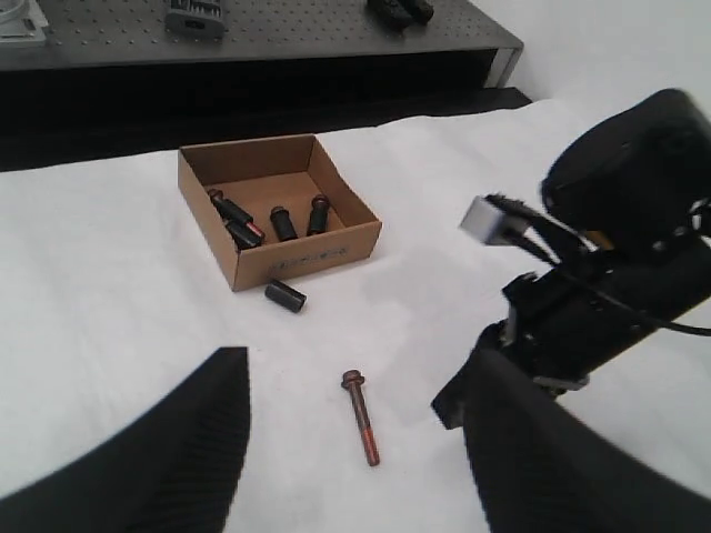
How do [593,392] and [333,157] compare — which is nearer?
[593,392]

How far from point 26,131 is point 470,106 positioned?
602mm

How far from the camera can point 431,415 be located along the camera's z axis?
0.453 m

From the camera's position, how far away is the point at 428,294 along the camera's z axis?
547mm

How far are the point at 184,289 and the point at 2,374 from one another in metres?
0.142

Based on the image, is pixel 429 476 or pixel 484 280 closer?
pixel 429 476

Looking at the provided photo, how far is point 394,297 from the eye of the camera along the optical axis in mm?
533

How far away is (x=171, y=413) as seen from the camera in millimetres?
87

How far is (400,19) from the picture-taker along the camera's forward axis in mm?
805

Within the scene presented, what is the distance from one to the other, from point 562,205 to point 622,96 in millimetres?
617

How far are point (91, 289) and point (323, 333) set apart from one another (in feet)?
0.638

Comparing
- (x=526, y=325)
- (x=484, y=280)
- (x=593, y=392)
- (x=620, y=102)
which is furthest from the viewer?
(x=620, y=102)

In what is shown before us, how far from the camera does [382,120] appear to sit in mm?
759

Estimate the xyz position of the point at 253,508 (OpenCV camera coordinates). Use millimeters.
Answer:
(-69, 177, 369)

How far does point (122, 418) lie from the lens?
1.271 ft

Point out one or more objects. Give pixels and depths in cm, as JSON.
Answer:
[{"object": "sleeve", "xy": [284, 297], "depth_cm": 48.1}, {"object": "cardboard box", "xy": [301, 261], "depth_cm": 50.2}, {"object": "bench", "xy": [99, 290], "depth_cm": 45.3}]

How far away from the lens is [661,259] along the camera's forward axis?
0.281m

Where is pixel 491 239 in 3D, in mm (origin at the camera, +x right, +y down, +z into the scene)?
(76, -2, 310)
